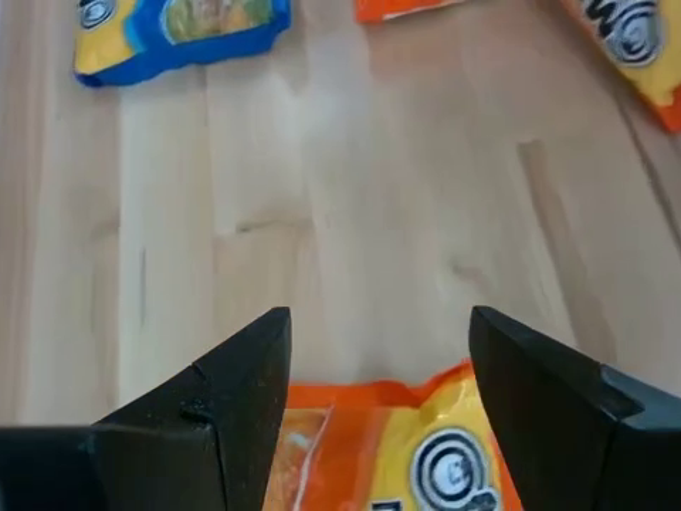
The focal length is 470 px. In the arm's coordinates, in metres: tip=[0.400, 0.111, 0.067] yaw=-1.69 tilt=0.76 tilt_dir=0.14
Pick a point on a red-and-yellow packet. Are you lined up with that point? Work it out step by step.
Red-and-yellow packet: pixel (386, 442)
Where the gripper would land if lowered vertically: (422, 371)
Error right in the image ≈ -0.008 m
Error up in the image ≈ -0.023 m
Image right, in the arm's axes = (cos(yaw), sin(yaw)) = (cos(-1.69), sin(-1.69)) = (-0.119, -0.993)
Image up, in the arm's axes = (-sin(yaw), cos(yaw)) = (0.993, -0.119)
Move = error right × image right + error up × image up = -0.008 × (-0.119, -0.993) + (-0.023) × (0.993, -0.119) = (-0.022, 0.011) m
Target = tip + move = (0.400, 0.111) + (-0.022, 0.011) = (0.378, 0.122) m
Distance to move = √((-0.022)² + 0.011²) = 0.025 m
Lined up (within 0.02 m)? 0.025 ≥ 0.02, so no
